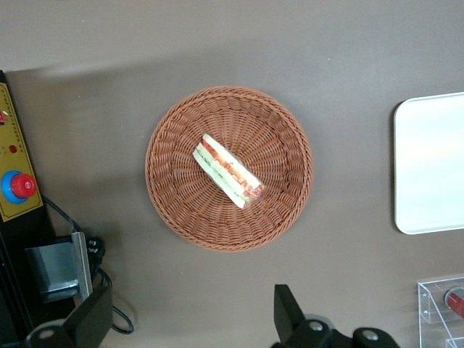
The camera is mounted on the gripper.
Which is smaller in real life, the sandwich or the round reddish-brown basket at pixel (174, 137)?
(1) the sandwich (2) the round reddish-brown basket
1
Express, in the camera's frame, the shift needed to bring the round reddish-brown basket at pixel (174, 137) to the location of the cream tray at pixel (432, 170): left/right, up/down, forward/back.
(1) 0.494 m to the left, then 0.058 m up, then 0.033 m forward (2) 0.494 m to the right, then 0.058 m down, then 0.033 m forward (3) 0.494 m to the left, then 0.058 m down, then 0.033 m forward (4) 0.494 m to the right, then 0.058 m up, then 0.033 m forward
2
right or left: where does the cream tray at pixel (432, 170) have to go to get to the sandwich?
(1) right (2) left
2
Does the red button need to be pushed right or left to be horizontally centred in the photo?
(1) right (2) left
1
